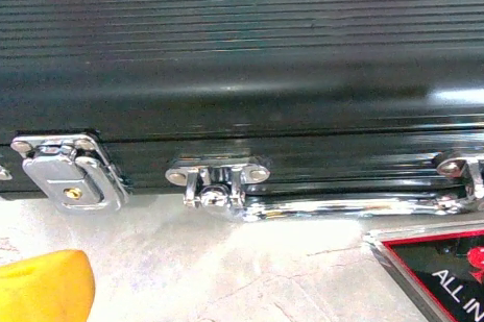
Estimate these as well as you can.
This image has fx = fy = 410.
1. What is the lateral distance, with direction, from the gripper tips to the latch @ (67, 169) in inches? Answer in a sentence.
Taken left-right from the claw, the latch @ (67, 169) is located 2.9 inches to the left.
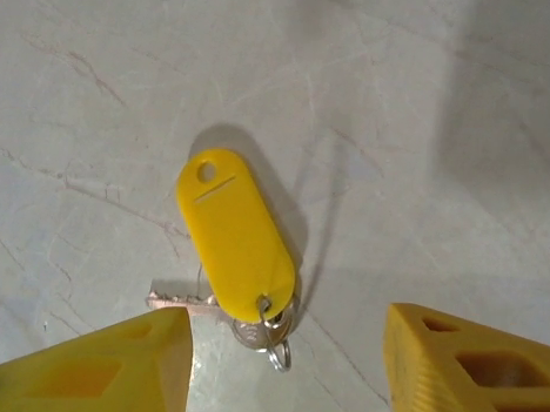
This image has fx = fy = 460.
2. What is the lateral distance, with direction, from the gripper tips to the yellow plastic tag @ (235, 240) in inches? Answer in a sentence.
Taken left-right from the claw, the yellow plastic tag @ (235, 240) is located 0.5 inches to the left.
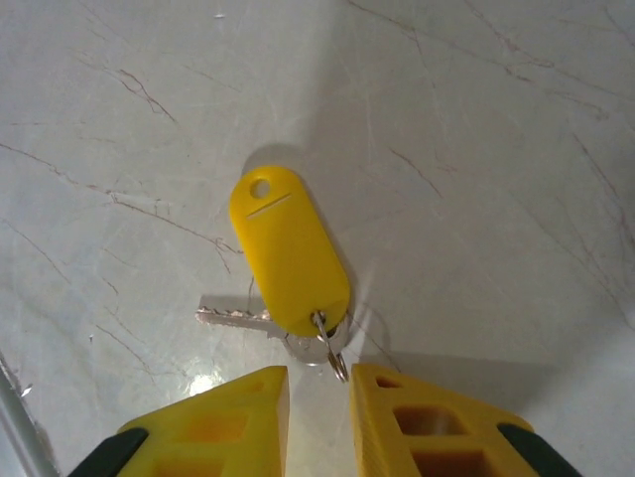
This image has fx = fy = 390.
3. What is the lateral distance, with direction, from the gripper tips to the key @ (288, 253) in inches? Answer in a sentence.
Taken left-right from the claw, the key @ (288, 253) is located 0.3 inches to the left.
